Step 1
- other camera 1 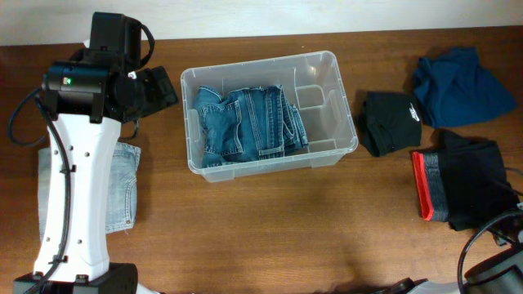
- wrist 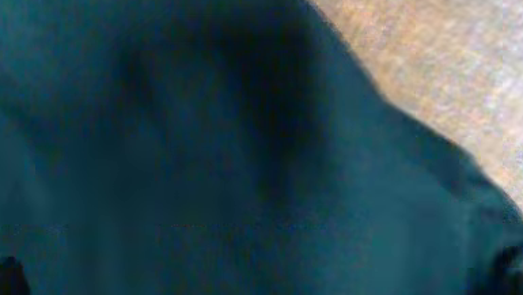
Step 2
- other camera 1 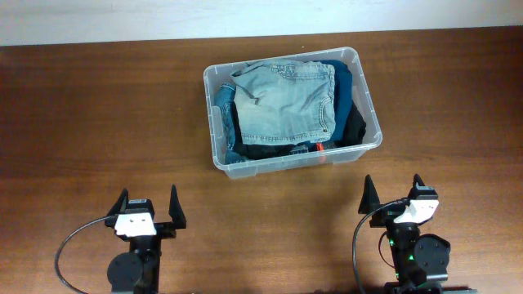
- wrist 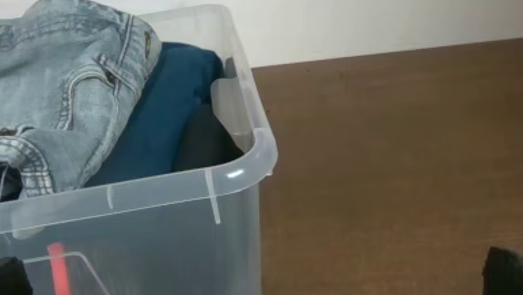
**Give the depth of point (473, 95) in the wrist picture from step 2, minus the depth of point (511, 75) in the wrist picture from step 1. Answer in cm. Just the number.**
39.8

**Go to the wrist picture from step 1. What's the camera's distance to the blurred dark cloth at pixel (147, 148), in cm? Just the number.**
13.3

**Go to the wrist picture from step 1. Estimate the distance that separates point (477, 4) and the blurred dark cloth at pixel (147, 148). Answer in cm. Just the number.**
9.5

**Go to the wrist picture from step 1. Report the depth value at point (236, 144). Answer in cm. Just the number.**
12.1

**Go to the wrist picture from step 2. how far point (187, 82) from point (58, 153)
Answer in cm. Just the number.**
12.5

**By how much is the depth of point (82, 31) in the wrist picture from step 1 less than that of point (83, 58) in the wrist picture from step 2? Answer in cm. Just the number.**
15.9

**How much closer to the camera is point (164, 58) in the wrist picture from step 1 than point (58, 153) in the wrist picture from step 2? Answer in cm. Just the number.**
10.3

